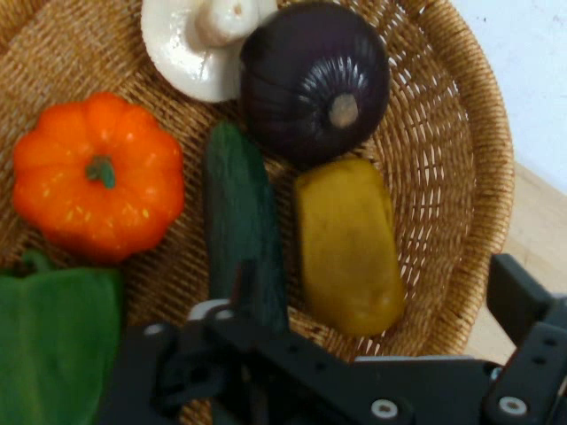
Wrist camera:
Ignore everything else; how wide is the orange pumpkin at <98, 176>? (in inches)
3.1 in
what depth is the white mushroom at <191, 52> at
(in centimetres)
29.3 cm
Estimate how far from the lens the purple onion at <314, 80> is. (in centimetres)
25.8 cm
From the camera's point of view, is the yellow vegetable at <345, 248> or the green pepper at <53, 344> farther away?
the yellow vegetable
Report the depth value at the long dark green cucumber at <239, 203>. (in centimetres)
27.1 cm
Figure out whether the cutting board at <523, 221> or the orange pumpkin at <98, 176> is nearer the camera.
the orange pumpkin
